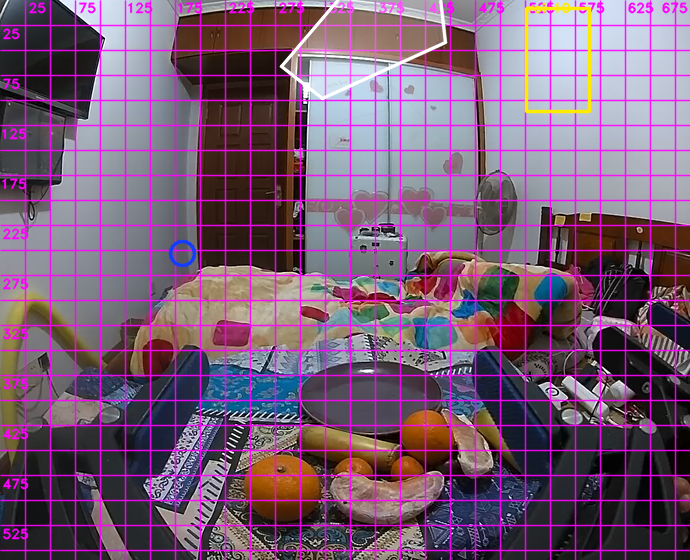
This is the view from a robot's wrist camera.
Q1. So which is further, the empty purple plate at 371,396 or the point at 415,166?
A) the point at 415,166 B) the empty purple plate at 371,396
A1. A

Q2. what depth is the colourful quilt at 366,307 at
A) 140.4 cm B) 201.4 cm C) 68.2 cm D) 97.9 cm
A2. D

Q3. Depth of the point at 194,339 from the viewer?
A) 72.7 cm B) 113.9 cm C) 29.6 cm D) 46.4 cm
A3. A

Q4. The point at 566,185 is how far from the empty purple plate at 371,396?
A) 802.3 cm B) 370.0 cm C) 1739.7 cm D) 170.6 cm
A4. D

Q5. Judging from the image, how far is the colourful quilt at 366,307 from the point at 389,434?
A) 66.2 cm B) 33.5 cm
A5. A

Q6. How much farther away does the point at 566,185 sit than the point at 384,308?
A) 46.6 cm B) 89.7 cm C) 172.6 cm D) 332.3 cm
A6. A

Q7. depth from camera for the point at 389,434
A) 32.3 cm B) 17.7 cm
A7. A

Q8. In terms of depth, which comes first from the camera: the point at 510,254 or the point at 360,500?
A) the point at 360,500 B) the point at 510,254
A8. A

